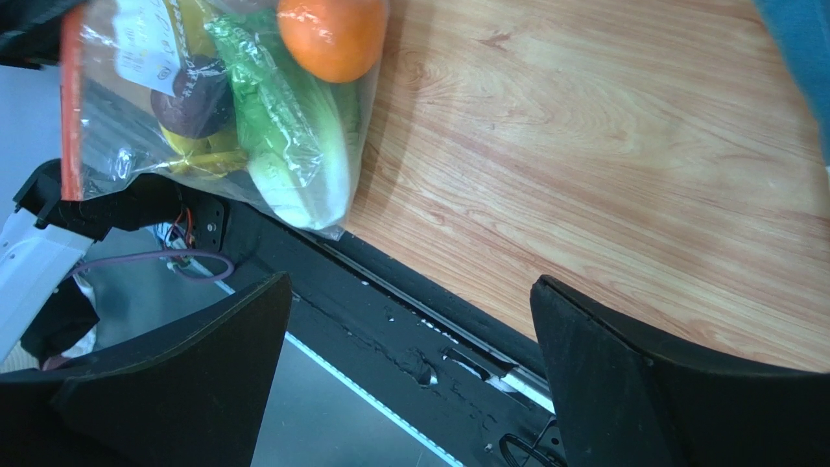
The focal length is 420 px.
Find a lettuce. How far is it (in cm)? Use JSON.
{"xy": [298, 111], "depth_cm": 31.6}
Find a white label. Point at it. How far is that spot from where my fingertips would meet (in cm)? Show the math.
Where the fingertips would meet: at (407, 280), depth ≈ 14.9 cm
White label: at (148, 60), depth ≈ 31.1 cm
Forward = object depth - fingertip depth = 31.1 - 14.9 = 16.2 cm
Right of the fingertips ≈ -19.6 cm
Down from the fingertips ≈ -14.6 cm
Distance = √(forward² + right² + down²) = √(16.2² + (-19.6)² + (-14.6)²) = 29.3 cm
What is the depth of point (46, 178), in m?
0.414
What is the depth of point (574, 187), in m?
0.302
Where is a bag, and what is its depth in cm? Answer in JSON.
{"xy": [249, 56], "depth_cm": 30.2}
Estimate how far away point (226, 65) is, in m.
0.310
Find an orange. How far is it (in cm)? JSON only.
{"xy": [332, 30], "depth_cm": 28.7}
